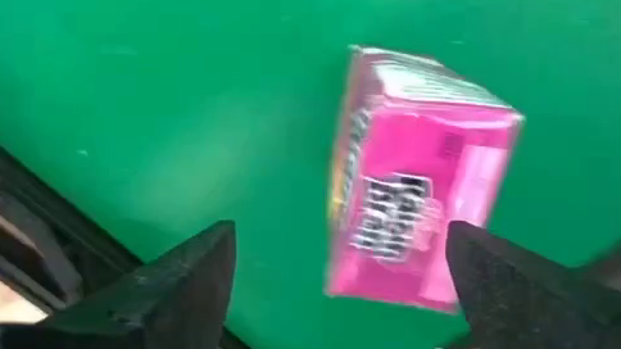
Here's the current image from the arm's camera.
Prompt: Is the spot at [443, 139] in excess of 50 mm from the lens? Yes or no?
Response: yes

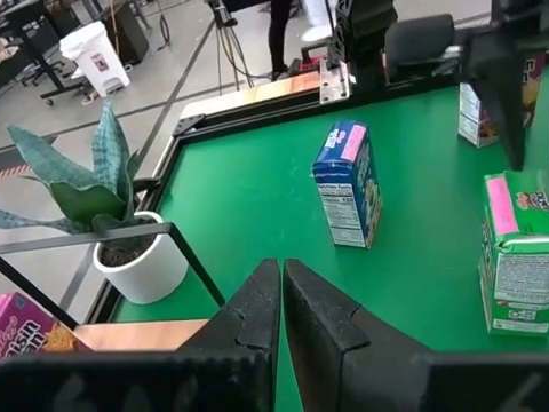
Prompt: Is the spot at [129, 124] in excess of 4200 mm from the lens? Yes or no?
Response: no

